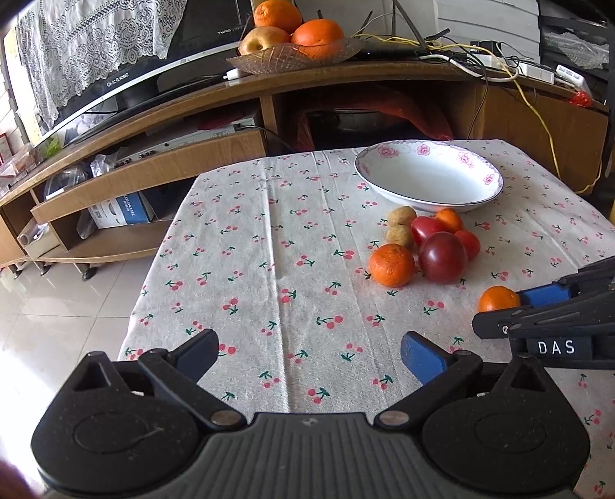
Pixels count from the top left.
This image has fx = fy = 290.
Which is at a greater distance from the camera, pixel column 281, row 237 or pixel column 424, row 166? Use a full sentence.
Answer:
Of pixel column 281, row 237 and pixel column 424, row 166, the camera is farther from pixel column 424, row 166.
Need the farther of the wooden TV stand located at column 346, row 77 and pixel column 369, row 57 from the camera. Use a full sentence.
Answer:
Seen from the camera, of the wooden TV stand located at column 346, row 77 and pixel column 369, row 57 the further one is pixel column 369, row 57.
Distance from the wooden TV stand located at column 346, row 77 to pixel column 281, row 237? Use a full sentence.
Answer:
The distance of pixel column 281, row 237 from the wooden TV stand located at column 346, row 77 is about 30.1cm.
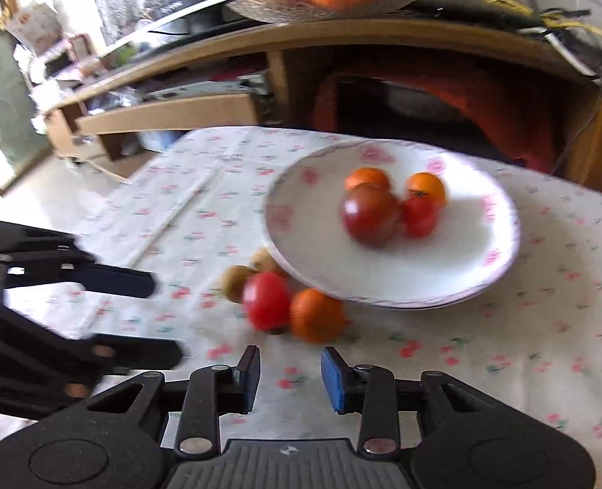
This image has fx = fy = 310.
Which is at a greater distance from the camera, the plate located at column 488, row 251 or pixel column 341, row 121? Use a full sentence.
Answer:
Of the plate located at column 488, row 251 and pixel column 341, row 121, the camera is farther from pixel column 341, row 121.
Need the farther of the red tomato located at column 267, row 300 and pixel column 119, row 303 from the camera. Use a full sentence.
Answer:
Seen from the camera, of the red tomato located at column 267, row 300 and pixel column 119, row 303 the further one is pixel column 119, row 303.
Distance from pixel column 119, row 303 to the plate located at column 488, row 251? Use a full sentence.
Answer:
The distance of the plate located at column 488, row 251 from pixel column 119, row 303 is about 27.0cm.
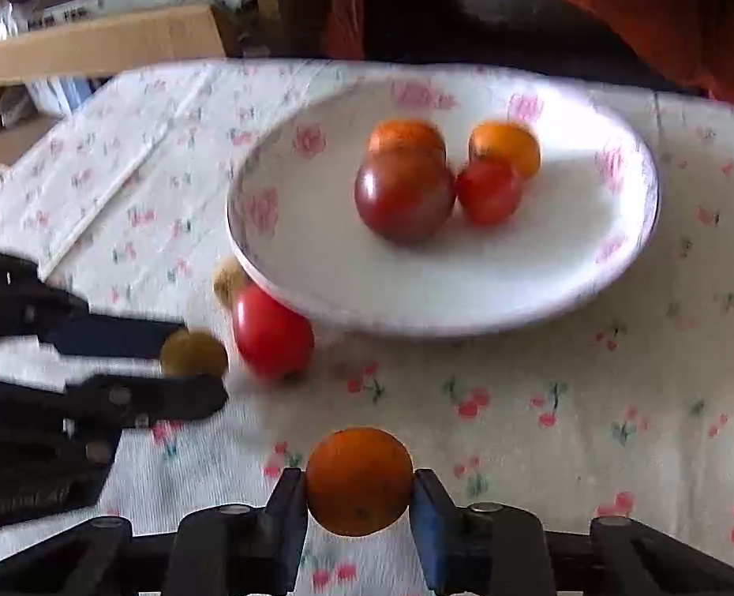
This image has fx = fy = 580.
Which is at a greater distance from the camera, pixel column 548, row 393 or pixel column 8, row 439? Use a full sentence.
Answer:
Of pixel column 548, row 393 and pixel column 8, row 439, the camera is farther from pixel column 548, row 393.
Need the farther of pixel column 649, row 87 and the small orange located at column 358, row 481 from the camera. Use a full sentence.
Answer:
Seen from the camera, of pixel column 649, row 87 and the small orange located at column 358, row 481 the further one is pixel column 649, row 87.
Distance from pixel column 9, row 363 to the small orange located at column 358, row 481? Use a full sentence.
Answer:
The distance of the small orange located at column 358, row 481 from pixel column 9, row 363 is about 20.0cm.
